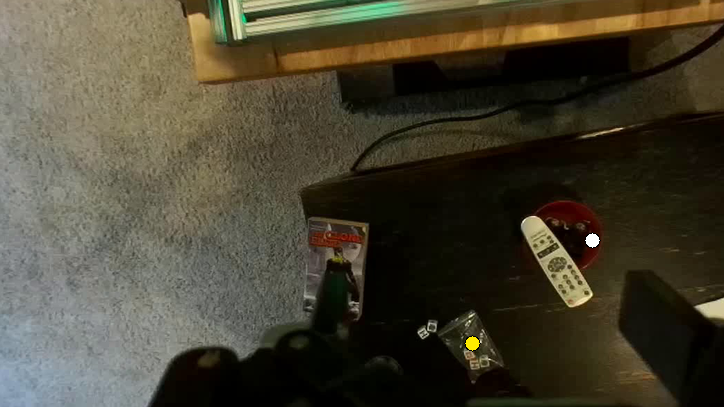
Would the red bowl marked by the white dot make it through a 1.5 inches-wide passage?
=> No
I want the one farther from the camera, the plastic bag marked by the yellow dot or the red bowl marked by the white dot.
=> The plastic bag
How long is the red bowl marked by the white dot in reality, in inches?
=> 4.2 inches
